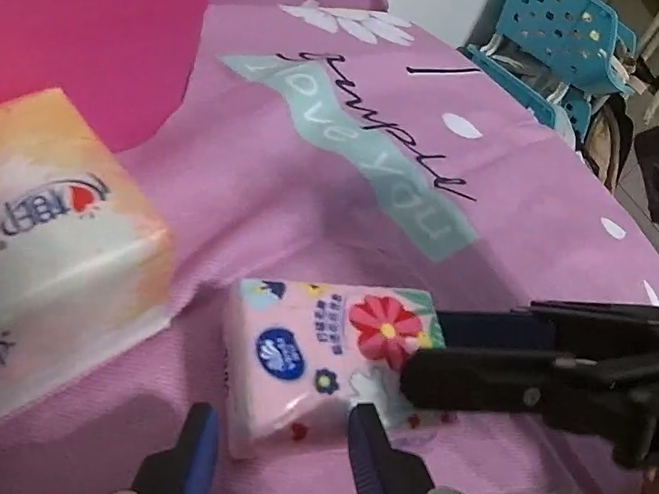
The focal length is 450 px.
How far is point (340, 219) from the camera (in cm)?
20.3
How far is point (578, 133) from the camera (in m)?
0.823
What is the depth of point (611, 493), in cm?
16.6
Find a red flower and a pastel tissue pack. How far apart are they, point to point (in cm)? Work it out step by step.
Red flower: at (382, 323), depth ≈ 14.4 cm
Pastel tissue pack: at (310, 350), depth ≈ 13.2 cm
Offset across the image ≈ 2.6 cm
Depth offset = 14.4 − 13.2 = 1.2 cm
Distance = √(offset across the image² + depth offset²) = √(2.6² + 1.2²) = 2.9 cm
